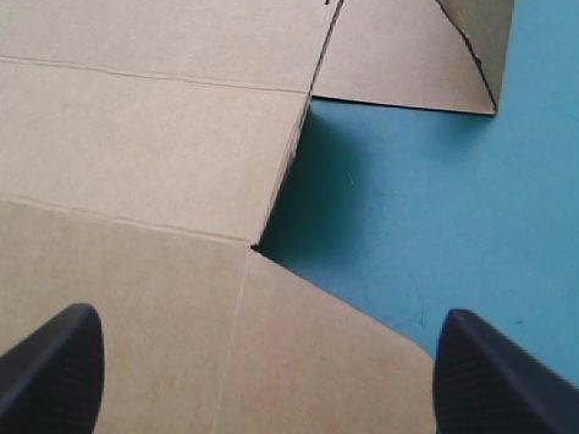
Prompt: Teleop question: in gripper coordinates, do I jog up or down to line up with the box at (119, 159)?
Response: Down.

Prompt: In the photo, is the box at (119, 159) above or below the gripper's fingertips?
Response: Above.

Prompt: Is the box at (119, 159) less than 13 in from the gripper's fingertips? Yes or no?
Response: Yes.

